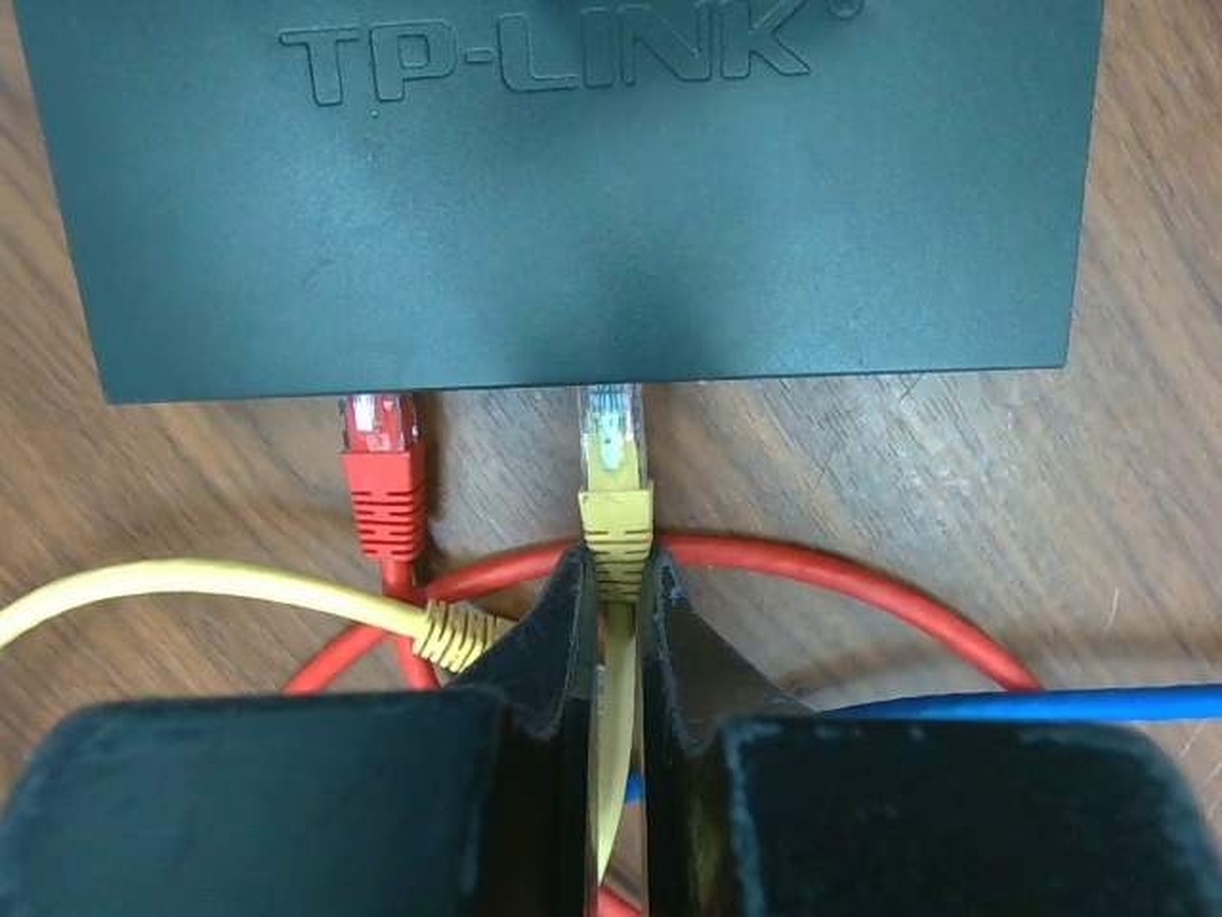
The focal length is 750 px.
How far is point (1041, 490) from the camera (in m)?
0.147
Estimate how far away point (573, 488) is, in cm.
15.2
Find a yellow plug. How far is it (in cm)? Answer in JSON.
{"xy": [615, 501], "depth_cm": 13.5}
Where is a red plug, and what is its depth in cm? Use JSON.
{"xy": [379, 469], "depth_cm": 14.0}
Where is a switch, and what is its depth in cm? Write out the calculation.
Position in the image: (575, 213)
Edges: (60, 201), (1081, 201)
Span in pixels = 1081 − 60 = 1021 px
Physical span ≈ 15.5 cm
Depth = focal length × physical span ÷ span in pixels = 750 × 15.5 ÷ 1021 = 11.4 cm
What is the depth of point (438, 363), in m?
0.119
